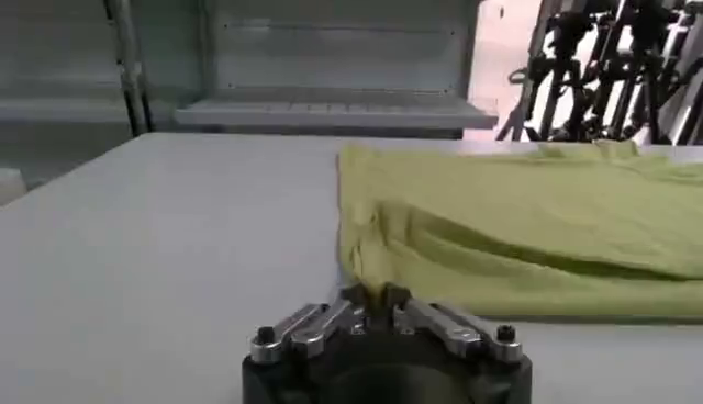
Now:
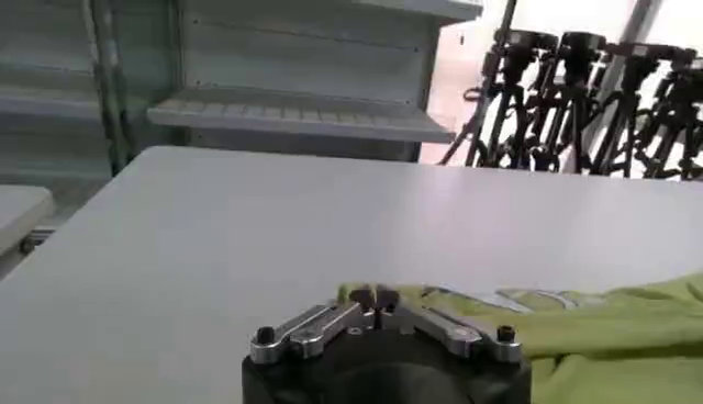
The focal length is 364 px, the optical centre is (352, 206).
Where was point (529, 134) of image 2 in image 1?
[590, 115]
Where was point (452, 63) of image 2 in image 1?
[494, 45]
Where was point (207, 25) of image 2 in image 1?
[236, 28]
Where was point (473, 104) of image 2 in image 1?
[520, 87]
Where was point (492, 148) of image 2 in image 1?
[544, 131]
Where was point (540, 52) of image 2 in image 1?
[598, 16]
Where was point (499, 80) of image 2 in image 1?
[549, 56]
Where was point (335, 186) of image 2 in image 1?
[336, 162]
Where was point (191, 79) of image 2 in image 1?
[223, 83]
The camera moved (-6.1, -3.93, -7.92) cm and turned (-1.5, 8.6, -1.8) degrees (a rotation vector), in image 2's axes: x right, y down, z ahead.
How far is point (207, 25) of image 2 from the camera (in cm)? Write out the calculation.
Match in image 1: (236, 28)
Lens distortion: small
With the camera's turn undone = (236, 28) rotated by (1.5, -8.6, 1.8) degrees = (177, 0)
Disparity in x = 177 - 207 = -30 px
Pixels from centre = 177 - 352 = -175 px
Depth = (focal length * move right - pixels from centre * move ahead) / disparity = (364 * (-6.1) - (-175) * (-7.92)) / (-30) = (-2220.4 - 1386) / (-30) = -3606.4 / (-30) = 120.2 cm
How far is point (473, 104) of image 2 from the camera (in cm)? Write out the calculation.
Match in image 1: (520, 87)
Lens distortion: small
With the camera's turn undone = (520, 87) rotated by (1.5, -8.6, 1.8) degrees = (462, 88)
Disparity in y = 88 - 104 = -16 px
Pixels from centre = 88 - 206 = -118 px
Depth = (focal length * move down - pixels from centre * move ahead) / disparity = (364 * (-3.93) - (-118) * (-7.92)) / (-16) = (-1430.52 - 934.56) / (-16) = -2365.08 / (-16) = 147.8 cm
